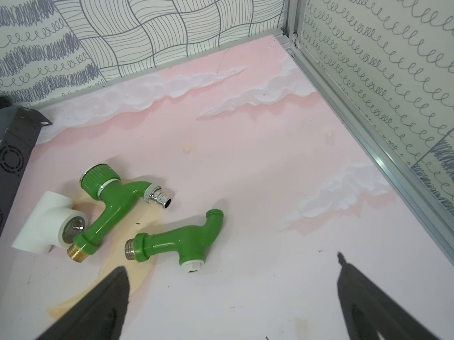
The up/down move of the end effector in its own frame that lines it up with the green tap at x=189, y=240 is 9 cm down.
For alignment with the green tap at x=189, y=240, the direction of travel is left.
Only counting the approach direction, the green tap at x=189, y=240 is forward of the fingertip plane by 11 cm.
